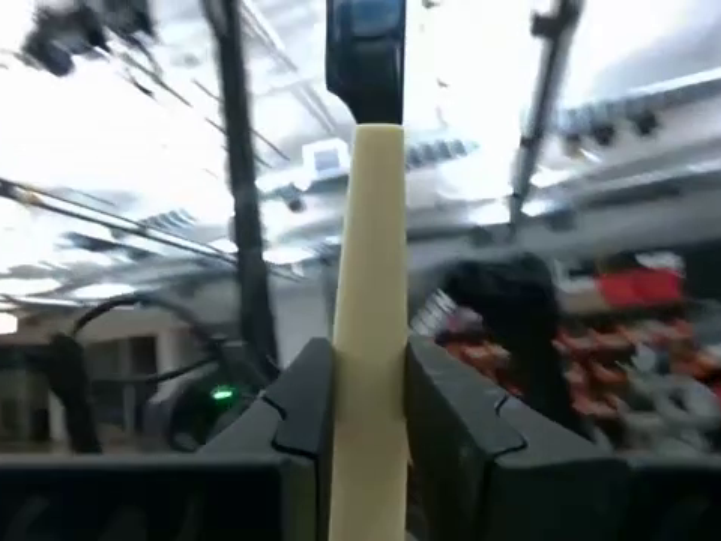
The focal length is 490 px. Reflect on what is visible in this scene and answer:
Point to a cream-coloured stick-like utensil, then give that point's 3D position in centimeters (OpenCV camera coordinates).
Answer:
[370, 302], at (0.2, 0.7, 10.3)

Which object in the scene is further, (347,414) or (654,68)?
(654,68)

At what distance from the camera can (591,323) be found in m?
1.984

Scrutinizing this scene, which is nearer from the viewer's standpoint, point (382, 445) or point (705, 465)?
point (705, 465)

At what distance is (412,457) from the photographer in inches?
3.57

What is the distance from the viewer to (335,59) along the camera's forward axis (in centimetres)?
13.6

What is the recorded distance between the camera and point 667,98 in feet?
11.943

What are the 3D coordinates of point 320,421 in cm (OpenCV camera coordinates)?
(-0.6, 2.1, 6.7)

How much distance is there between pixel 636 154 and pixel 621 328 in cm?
273.8

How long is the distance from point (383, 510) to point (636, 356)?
211.0 cm

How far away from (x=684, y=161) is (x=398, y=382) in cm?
484.0

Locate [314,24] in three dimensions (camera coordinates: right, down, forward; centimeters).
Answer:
(-27.0, -142.3, 281.0)

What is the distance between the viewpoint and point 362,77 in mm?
134

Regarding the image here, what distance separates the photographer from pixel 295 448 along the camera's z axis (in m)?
0.060

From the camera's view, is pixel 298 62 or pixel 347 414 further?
pixel 298 62

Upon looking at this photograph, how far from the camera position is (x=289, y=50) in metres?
2.959

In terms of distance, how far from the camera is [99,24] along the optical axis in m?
2.215

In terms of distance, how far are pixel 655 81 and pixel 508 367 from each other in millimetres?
3711
